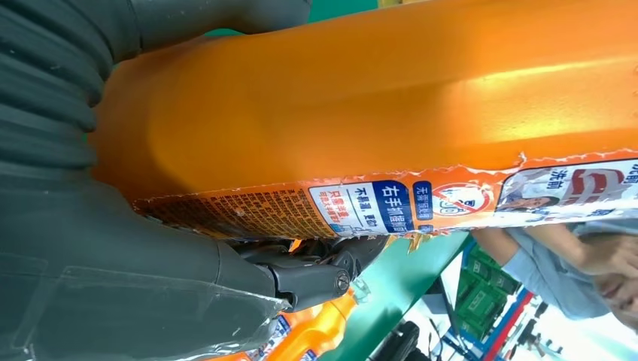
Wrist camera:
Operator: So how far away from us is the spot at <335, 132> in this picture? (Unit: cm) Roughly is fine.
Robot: about 9 cm
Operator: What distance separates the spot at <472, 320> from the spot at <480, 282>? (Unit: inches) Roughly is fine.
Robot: about 11 in
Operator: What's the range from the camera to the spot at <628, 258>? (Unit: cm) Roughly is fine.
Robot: about 56 cm
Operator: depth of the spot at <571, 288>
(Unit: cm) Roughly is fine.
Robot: about 66 cm
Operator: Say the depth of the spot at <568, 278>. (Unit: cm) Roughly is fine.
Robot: about 65 cm
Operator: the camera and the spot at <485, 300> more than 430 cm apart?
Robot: no
